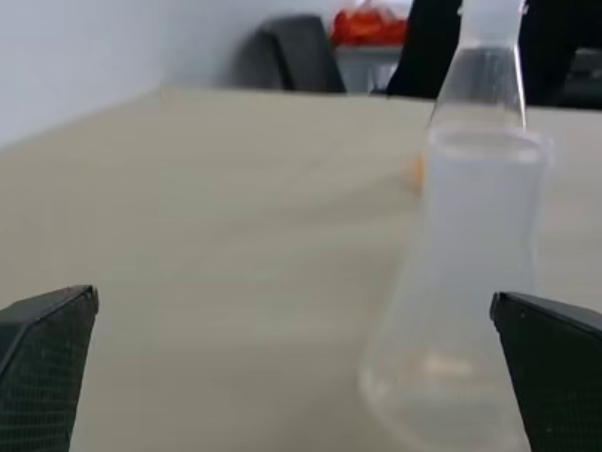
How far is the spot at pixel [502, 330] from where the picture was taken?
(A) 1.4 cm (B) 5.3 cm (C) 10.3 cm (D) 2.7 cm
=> C
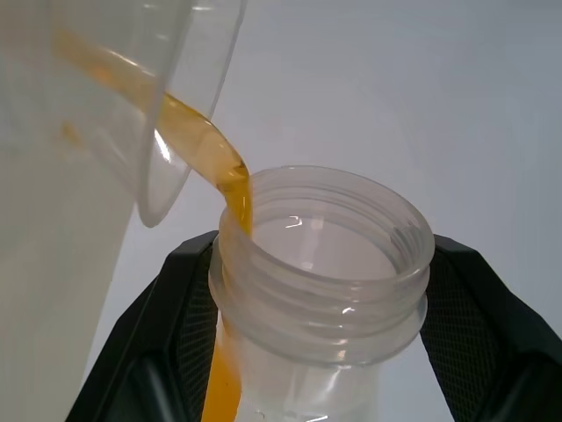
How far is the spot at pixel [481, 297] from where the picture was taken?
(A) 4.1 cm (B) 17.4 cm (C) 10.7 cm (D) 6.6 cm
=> D
